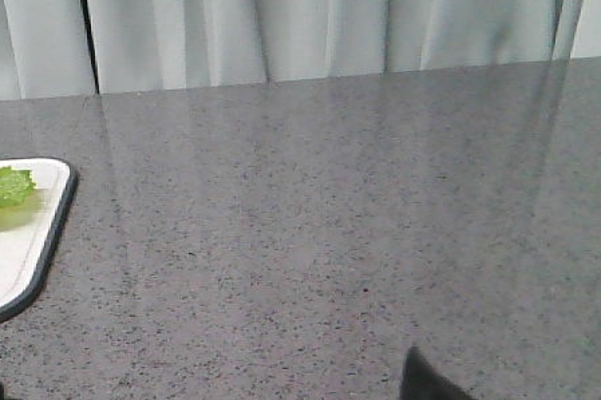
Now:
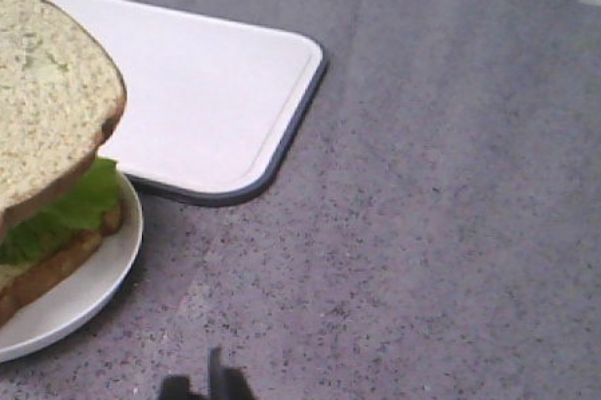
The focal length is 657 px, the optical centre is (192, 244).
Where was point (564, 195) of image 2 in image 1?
[296, 228]
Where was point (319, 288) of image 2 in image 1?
[102, 368]
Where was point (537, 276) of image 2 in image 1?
[288, 298]
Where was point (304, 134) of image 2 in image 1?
[66, 239]
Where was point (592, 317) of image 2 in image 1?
[339, 317]
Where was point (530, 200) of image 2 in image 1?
[270, 239]
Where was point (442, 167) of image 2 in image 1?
[193, 234]
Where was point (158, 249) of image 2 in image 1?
out of view
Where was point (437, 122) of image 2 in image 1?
[181, 199]
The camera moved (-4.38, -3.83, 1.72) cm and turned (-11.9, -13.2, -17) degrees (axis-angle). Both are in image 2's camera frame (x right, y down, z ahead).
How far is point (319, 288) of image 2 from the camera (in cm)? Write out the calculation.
Same point in image 1: (102, 368)
Lens distortion: small
Without the rotation = (102, 368) rotated by (11.9, 13.2, 17) degrees = (241, 222)
Parallax in x = 241 - 319 = -78 px
Pixels from centre = 241 - 192 = 49 px
Depth = (focal length × move right - pixels from centre × move ahead) / parallax = (657 × (-4.38) - 49 × 1.72) / (-78) = (-2877.66 - 84.28) / (-78) = -2961.94 / (-78) = 38.0 cm
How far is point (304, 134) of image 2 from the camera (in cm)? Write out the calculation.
Same point in image 1: (66, 239)
Lens distortion: small
Without the rotation = (66, 239) rotated by (11.9, 13.2, 17) degrees = (243, 88)
Parallax in x = 243 - 304 = -61 px
Pixels from centre = 243 - 192 = 51 px
Depth = (focal length × move right - pixels from centre × move ahead) / parallax = (657 × (-4.38) - 51 × 1.72) / (-61) = (-2877.66 - 87.72) / (-61) = -2965.38 / (-61) = 48.6 cm
